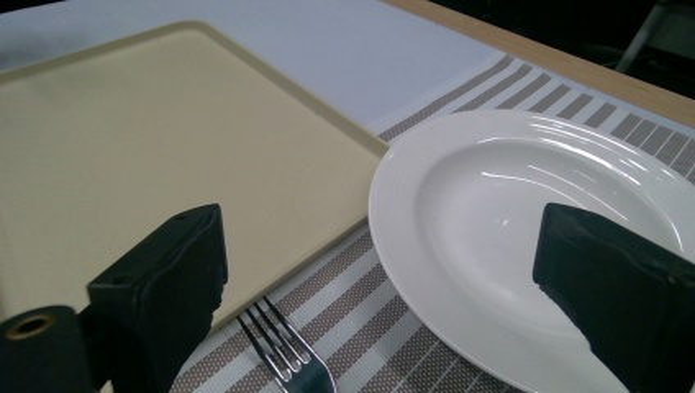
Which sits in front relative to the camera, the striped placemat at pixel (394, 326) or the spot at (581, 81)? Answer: The striped placemat at pixel (394, 326).
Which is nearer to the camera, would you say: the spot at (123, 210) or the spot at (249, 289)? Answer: The spot at (249, 289).
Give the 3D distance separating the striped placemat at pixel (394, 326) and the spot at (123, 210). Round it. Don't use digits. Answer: Twenty centimetres.
